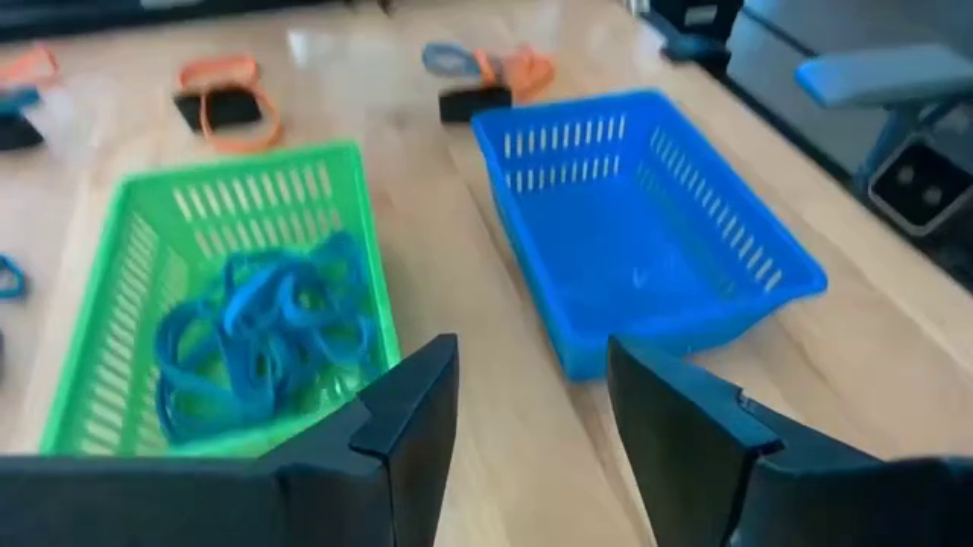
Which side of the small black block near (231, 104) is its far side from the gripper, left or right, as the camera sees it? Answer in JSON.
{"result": "left"}
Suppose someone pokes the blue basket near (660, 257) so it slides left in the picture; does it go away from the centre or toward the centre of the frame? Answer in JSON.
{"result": "toward the centre"}
